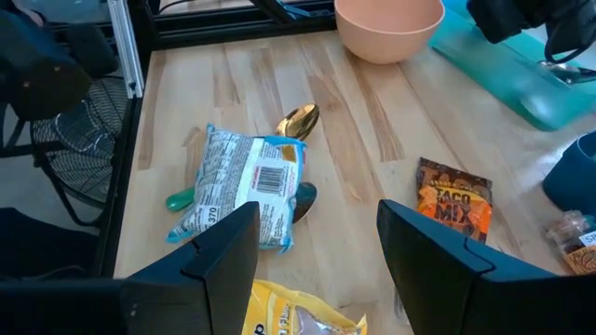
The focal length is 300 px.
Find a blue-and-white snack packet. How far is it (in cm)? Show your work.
Pixel: (241, 181)
Edges: (195, 184), (297, 199)
Size in the image = √((297 − 195)² + (199 − 184)²) = 103 px
True size ≈ 9.5 cm
Depth = focal length × true size ÷ size in the image = 300 × 9.5 ÷ 103 = 27.7 cm
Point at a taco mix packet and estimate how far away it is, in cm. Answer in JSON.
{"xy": [451, 194], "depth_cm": 30.6}
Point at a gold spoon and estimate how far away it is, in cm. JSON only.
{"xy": [298, 121], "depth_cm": 35.5}
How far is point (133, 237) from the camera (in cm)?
29.7
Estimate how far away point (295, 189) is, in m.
0.279
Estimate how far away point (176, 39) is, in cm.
47.9
